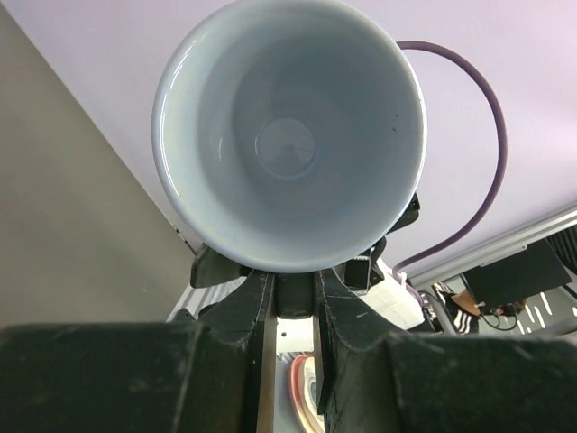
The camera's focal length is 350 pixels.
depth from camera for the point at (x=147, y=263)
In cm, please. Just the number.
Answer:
59.7
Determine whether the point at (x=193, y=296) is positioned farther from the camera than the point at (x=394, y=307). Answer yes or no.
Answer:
yes
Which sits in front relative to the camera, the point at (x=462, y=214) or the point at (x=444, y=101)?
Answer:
point at (x=444, y=101)
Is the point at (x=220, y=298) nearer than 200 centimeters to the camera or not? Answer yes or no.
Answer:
yes
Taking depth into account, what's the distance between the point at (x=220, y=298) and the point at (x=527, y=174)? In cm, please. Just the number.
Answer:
67.7
